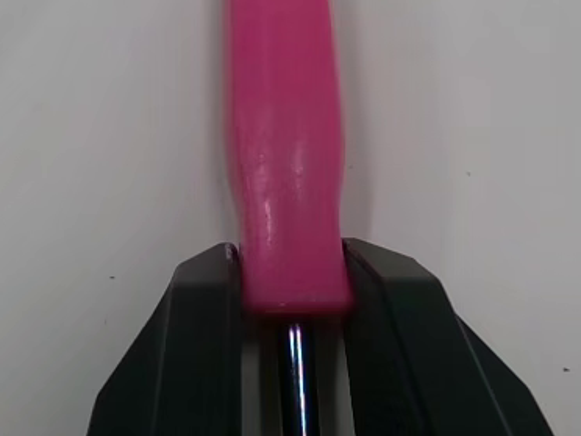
> how far past the spot at pixel (392, 308) is the spot at pixel (97, 232), depth-wise
(in inches) No need to be exact. Reply in plain English.
Subtracting the depth of the spot at pixel (392, 308) from that of the spot at pixel (97, 232) gives 1 inch.
> how far past the pink screwdriver at (280, 92) is the spot at pixel (431, 55), depth-wise
(in inches) No need to be exact. Reply in plain English.
Subtracting the depth of the pink screwdriver at (280, 92) from that of the spot at pixel (431, 55) gives 1 inch.
> how about the spot at pixel (335, 94), is it farther than 2 inches from the camera
Yes
